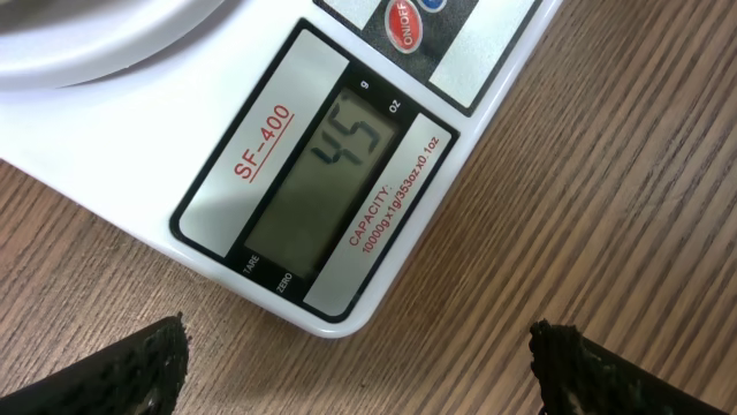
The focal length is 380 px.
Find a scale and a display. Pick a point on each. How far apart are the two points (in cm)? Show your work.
Scale: at (267, 150), depth ~ 10.1 cm
Display: at (305, 213), depth ~ 10.5 cm
Offset across the image ~ 2.0 cm
Depth offset = 10.5 - 10.1 = 0.4 cm
Distance = sqrt(offset across the image**2 + depth offset**2) = sqrt(2.0**2 + 0.4**2) = 2.0 cm
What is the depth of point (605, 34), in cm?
13.4
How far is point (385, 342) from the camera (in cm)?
12.8
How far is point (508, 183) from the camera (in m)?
0.131
